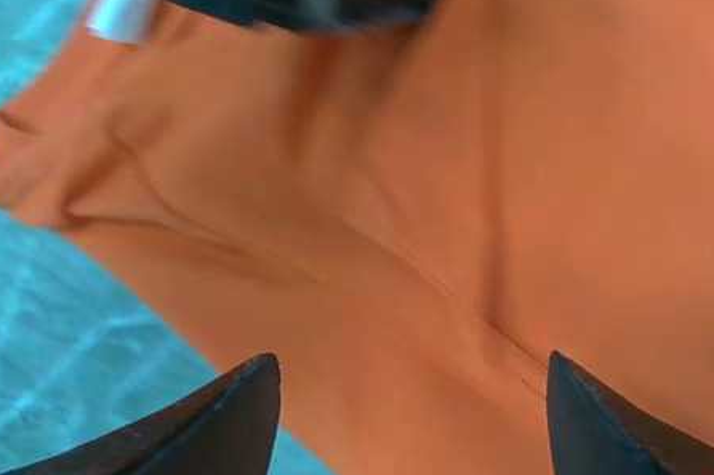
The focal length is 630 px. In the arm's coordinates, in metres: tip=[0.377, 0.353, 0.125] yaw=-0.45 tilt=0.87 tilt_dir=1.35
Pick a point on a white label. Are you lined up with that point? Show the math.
White label: at (125, 3)
Where the gripper would land, going straight down: (490, 328)
Error right in the image: about -0.156 m
Error up in the image: about 0.138 m
Image right, in the arm's axes = (cos(yaw), sin(yaw)) = (cos(-0.45), sin(-0.45)) = (0.900, -0.435)
Image up, in the arm's axes = (-sin(yaw), cos(yaw)) = (0.435, 0.900)
Move = error right * image right + error up * image up = -0.156 * (0.900, -0.435) + 0.138 * (0.435, 0.900) = (-0.080, 0.192) m
New position = tip + move = (0.377, 0.353) + (-0.080, 0.192) = (0.297, 0.545) m
Length of the move = sqrt((-0.080)^2 + 0.192^2) = 0.208 m
Lined up (within 0.02 m)? 0.208 >= 0.02, so no
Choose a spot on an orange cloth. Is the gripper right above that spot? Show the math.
Orange cloth: at (641, 155)
Where the gripper would land, going straight down: (490, 328)
Error right in the image: about 0.057 m
Error up in the image: about 0.066 m
Image right, in the arm's axes = (cos(yaw), sin(yaw)) = (cos(-0.45), sin(-0.45)) = (0.900, -0.435)
Image up, in the arm's axes = (-sin(yaw), cos(yaw)) = (0.435, 0.900)
Move = error right * image right + error up * image up = 0.057 * (0.900, -0.435) + 0.066 * (0.435, 0.900) = (0.080, 0.035) m
New position = tip + move = (0.377, 0.353) + (0.080, 0.035) = (0.457, 0.388) m
Length of the move = sqrt(0.080^2 + 0.035^2) = 0.087 m
Lined up (within 0.02 m)? 0.087 >= 0.02, so no
